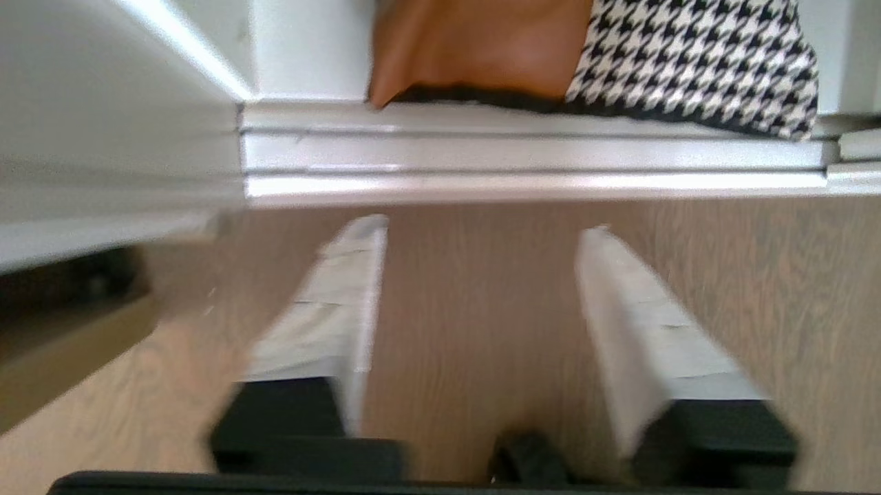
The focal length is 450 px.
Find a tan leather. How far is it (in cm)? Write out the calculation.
Position in the image: (478, 43)
Edges: (374, 53), (579, 53)
Span in the image = 579 - 374 = 205 px
Physical span ≈ 18.5 cm
Depth = focal length × physical span / span in the image = 450 × 18.5 / 205 = 40.6 cm
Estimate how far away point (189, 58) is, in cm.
30.0
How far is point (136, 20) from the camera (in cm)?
22.6
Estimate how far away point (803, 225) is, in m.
0.72
